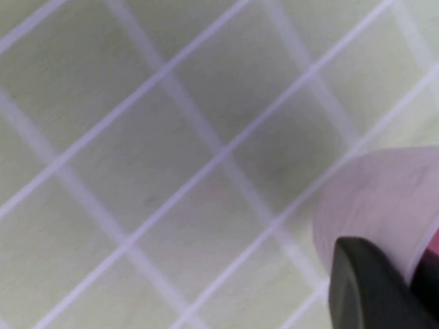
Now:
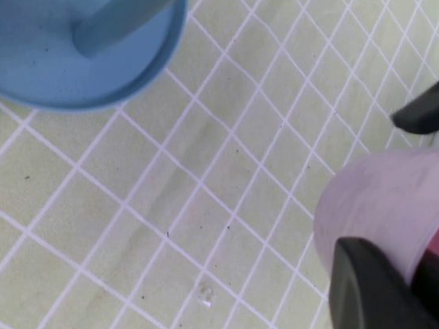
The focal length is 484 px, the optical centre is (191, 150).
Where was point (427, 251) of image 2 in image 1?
on the gripper
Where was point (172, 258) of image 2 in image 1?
out of view
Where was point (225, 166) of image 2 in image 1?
out of view
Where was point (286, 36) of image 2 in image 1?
out of view
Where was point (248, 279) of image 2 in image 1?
out of view
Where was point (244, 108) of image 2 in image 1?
out of view
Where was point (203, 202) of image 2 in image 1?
out of view
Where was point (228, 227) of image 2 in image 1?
out of view
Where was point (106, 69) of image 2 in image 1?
out of view
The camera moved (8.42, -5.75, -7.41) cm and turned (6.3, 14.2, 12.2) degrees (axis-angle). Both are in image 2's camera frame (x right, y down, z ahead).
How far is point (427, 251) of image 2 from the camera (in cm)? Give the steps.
Same point in image 1: it moves with the camera, so can't triangulate
Estimated depth ≈ 10.5 cm
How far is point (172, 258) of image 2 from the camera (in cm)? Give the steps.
Same point in image 1: out of view, so can't triangulate
Estimated depth ≈ 33.6 cm
